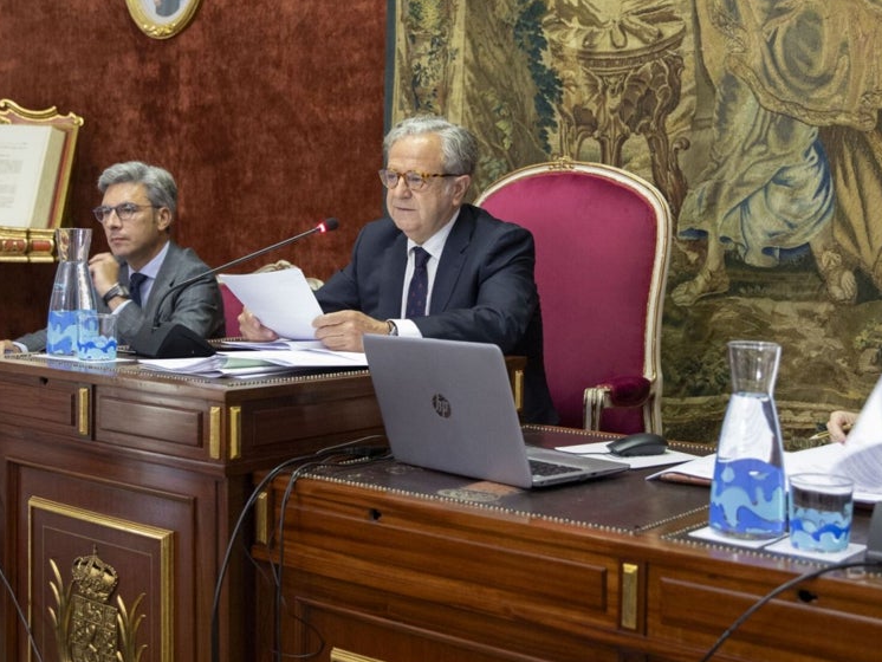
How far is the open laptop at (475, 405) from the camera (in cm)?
176.4
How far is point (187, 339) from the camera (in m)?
2.24
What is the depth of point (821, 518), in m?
1.36
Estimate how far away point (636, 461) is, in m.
1.99
